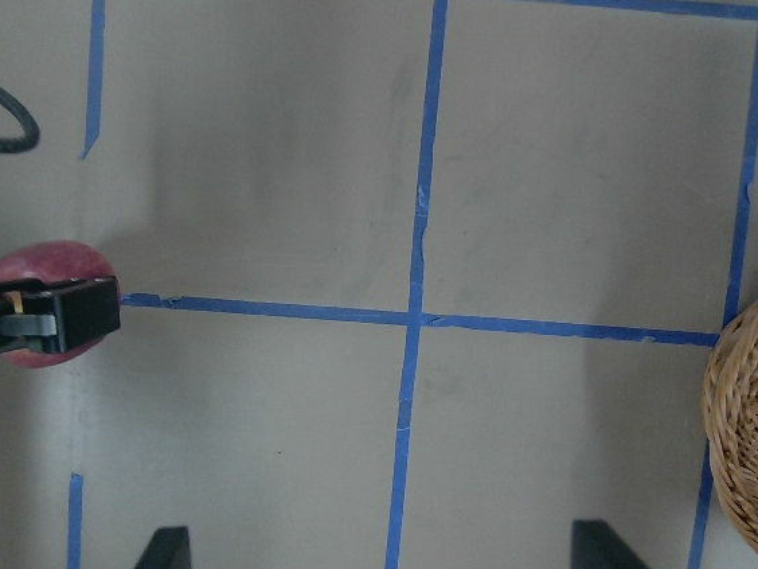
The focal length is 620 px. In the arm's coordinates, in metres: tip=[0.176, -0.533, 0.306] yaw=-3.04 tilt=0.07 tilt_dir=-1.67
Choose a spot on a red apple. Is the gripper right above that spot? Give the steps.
Red apple: pixel (54, 261)
Where the gripper would land: (344, 378)
Error right in the picture ≈ -0.179 m
Error up in the picture ≈ 0.088 m
Picture right, in the arm's axes = (cos(yaw), sin(yaw)) = (cos(-3.04), sin(-3.04)) = (-0.995, -0.101)
Picture up, in the arm's axes = (-sin(yaw), cos(yaw)) = (0.101, -0.995)
Move = error right × picture right + error up × picture up = -0.179 × (-0.995, -0.101) + 0.088 × (0.101, -0.995) = (0.187, -0.069) m
Target = tip + move = (0.176, -0.533) + (0.187, -0.069) = (0.363, -0.602) m
Length of the move = √(0.187² + (-0.069)²) = 0.199 m
Lined up (within 0.02 m)? 0.199 ≥ 0.02, so no
